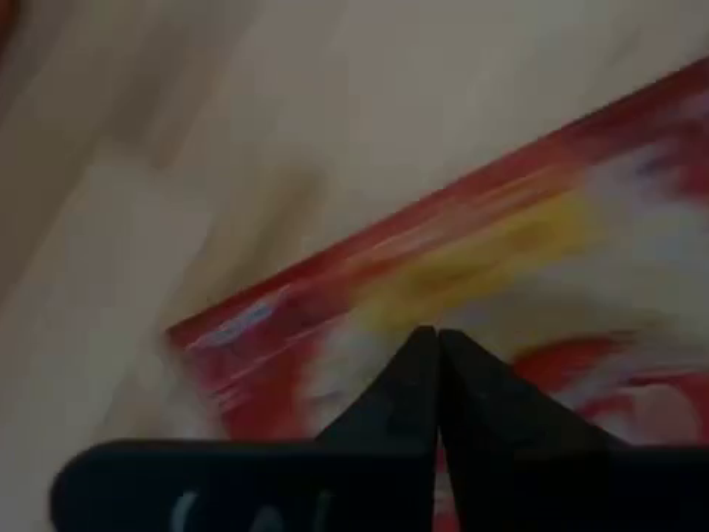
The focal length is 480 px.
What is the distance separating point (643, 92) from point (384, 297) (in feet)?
0.261

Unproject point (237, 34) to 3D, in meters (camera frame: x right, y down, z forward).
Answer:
(-0.031, -0.063, 0.133)

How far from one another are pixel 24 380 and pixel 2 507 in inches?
1.39

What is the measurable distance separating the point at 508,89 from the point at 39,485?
166 millimetres

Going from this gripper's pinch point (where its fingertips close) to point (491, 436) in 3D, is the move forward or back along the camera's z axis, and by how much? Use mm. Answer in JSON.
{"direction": "back", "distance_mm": 44}

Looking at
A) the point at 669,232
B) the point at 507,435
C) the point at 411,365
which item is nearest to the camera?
the point at 507,435

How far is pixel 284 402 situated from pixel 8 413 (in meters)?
0.080

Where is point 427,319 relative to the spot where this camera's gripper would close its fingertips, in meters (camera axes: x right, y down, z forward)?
(-0.002, -0.007, 0.008)

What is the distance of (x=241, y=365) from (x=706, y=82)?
0.132m

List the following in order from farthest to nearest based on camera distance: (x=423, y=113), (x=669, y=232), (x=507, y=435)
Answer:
1. (x=423, y=113)
2. (x=669, y=232)
3. (x=507, y=435)

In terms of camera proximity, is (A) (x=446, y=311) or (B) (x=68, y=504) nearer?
(B) (x=68, y=504)

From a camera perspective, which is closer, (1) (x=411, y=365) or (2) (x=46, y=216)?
(1) (x=411, y=365)

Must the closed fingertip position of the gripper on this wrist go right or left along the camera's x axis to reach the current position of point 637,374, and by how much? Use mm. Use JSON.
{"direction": "right", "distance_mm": 47}

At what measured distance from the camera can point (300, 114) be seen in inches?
5.12

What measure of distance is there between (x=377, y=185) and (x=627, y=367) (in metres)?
0.077

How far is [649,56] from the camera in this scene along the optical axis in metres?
0.118

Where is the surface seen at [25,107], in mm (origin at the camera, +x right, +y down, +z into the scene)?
(-90, -44, 140)

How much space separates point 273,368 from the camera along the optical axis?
121mm

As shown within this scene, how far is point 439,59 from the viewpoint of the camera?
0.412ft

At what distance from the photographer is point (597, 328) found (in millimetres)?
109

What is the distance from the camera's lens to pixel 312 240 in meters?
0.129

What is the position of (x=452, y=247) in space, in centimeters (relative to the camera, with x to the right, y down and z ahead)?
(2.4, -0.4, 11.5)

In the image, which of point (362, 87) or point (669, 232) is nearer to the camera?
point (669, 232)

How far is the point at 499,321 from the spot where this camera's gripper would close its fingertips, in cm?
1.7

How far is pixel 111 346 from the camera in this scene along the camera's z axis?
136 millimetres

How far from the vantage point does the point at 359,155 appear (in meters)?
0.128

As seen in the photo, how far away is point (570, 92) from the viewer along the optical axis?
121 mm
